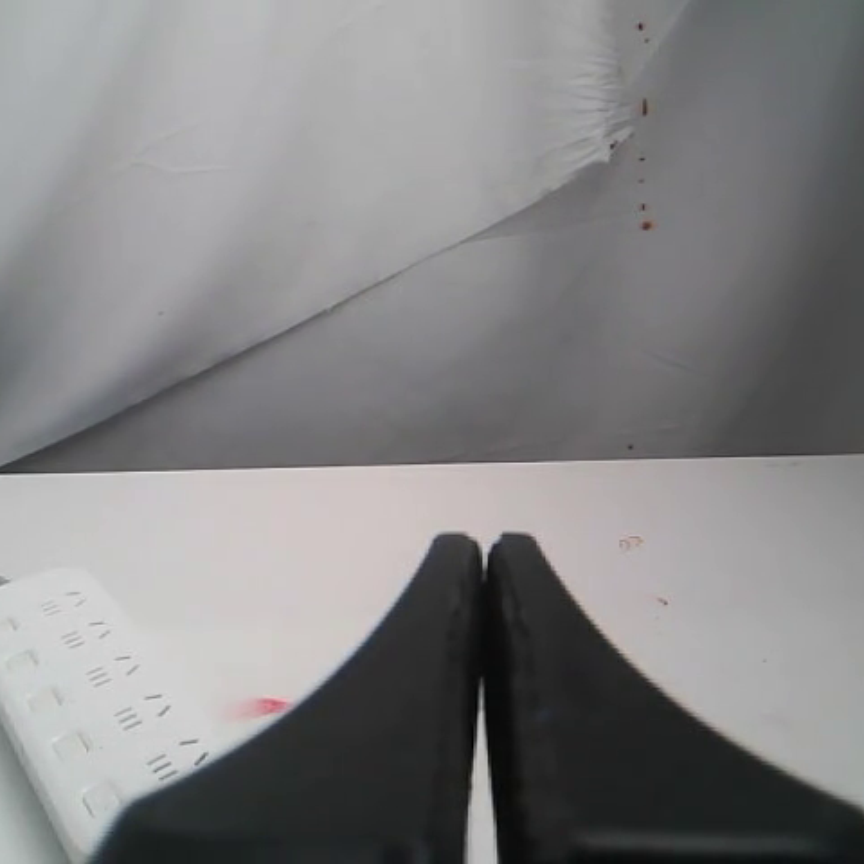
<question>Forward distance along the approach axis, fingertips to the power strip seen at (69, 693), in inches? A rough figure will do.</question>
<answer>Roughly 10 inches.</answer>
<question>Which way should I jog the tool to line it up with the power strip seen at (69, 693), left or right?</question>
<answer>Left, judging by the image.</answer>
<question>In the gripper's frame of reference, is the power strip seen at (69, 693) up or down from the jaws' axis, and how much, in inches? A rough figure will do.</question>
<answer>Go 8 inches down.</answer>
